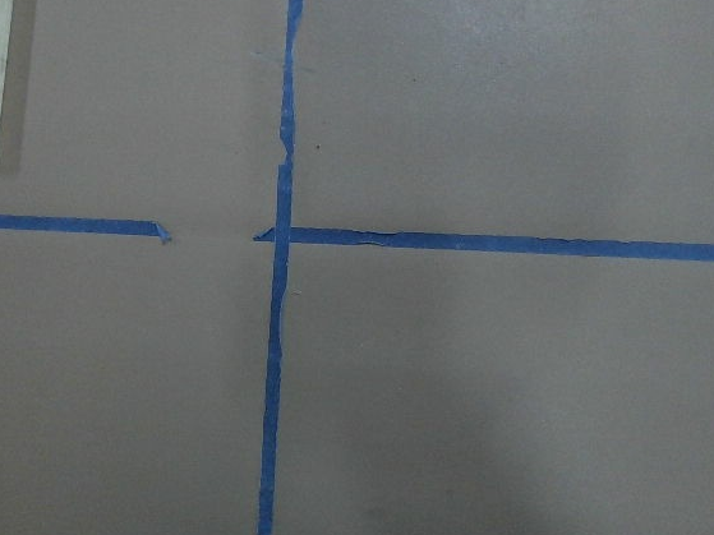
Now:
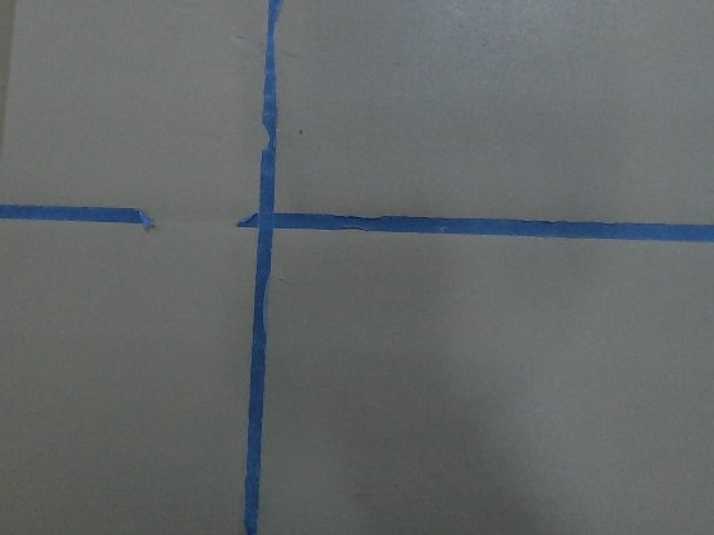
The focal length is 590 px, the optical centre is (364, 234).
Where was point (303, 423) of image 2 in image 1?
[317, 436]
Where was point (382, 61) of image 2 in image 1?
[400, 78]
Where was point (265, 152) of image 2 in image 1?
[282, 167]
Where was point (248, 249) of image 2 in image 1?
[264, 263]
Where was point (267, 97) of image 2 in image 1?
[285, 112]
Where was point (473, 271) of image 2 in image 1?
[488, 288]
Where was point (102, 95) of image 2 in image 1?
[121, 108]
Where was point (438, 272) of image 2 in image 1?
[454, 288]
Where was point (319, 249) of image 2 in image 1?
[335, 264]
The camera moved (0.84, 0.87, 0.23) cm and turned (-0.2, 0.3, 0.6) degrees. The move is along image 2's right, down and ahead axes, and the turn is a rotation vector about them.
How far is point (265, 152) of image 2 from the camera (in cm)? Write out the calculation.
In image 1: (282, 167)
Lens distortion: small
With the camera's turn undone = (282, 167) rotated by (0.2, -0.3, -0.6) degrees = (278, 166)
Disparity in y = 166 - 152 = 14 px
Pixels from centre = 166 - 234 = -68 px
Depth = (focal length * move down - pixels from centre * move ahead) / disparity = (590 * 0.87 - (-68) * 0.23) / 14 = (513.3 - (-15.64)) / 14 = 528.94 / 14 = 37.8 cm
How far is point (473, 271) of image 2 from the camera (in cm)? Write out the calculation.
In image 1: (488, 288)
Lens distortion: small
With the camera's turn undone = (488, 288) rotated by (0.2, -0.3, -0.6) degrees = (485, 285)
Disparity in y = 285 - 271 = 14 px
Pixels from centre = 285 - 234 = 51 px
Depth = (focal length * move down - pixels from centre * move ahead) / disparity = (590 * 0.87 - 51 * 0.23) / 14 = (513.3 - 11.73) / 14 = 501.57 / 14 = 35.8 cm
